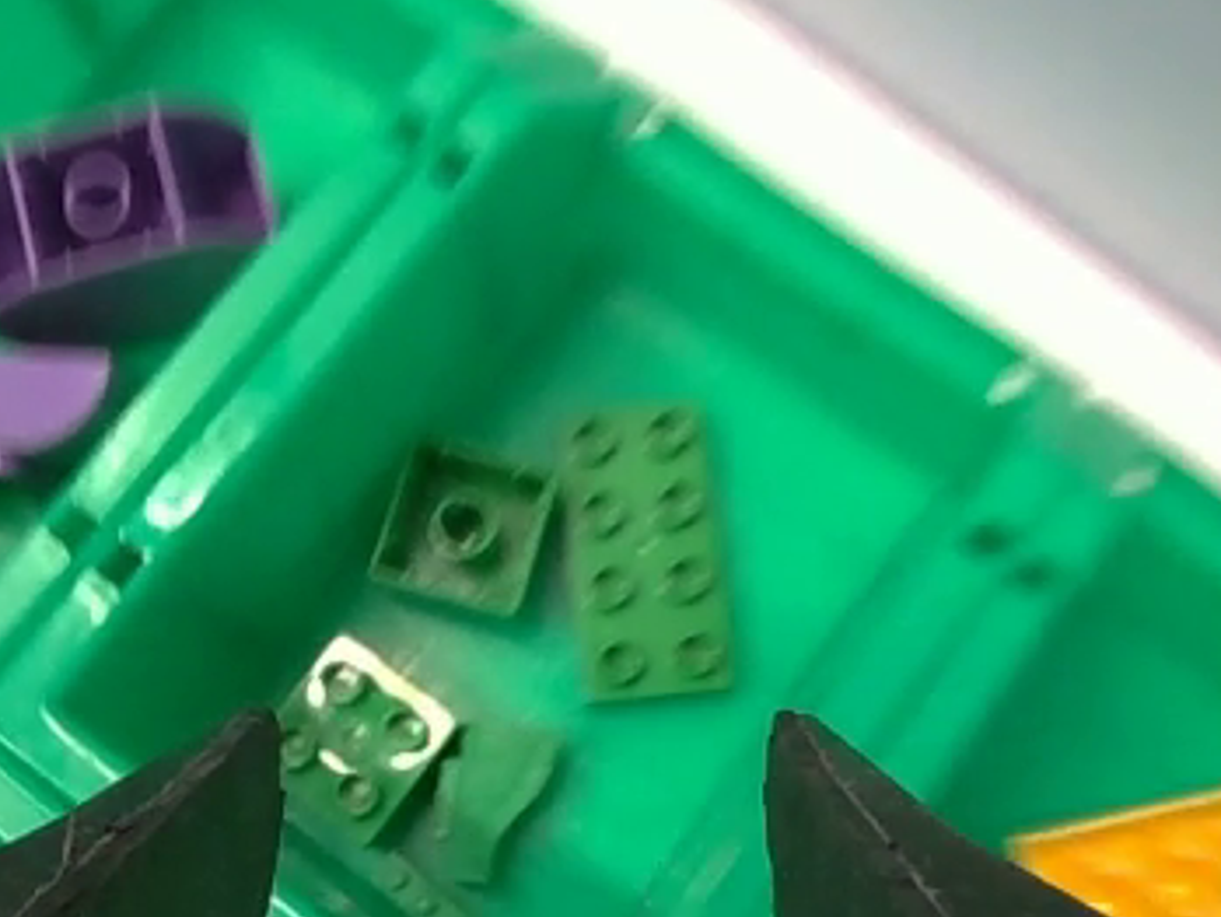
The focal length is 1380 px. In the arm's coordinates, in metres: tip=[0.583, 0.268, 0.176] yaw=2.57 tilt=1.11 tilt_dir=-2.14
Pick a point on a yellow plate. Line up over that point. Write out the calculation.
Yellow plate: at (1187, 869)
Where the gripper would land: (551, 821)
Error right in the picture ≈ 0.126 m
Error up in the picture ≈ -0.011 m
Picture right, in the arm's axes = (cos(yaw), sin(yaw)) = (cos(2.57), sin(2.57)) = (-0.841, 0.541)
Picture up, in the arm's axes = (-sin(yaw), cos(yaw)) = (-0.541, -0.841)
Move = error right · picture right + error up · picture up = 0.126 · (-0.841, 0.541) + (-0.011) · (-0.541, -0.841) = (-0.100, 0.077) m
Target = tip + move = (0.583, 0.268) + (-0.100, 0.077) = (0.483, 0.345) m
Distance to move = √((-0.100)² + 0.077²) = 0.126 m
Lined up to begin with (within 0.02 m)? 0.126 ≥ 0.02, so no
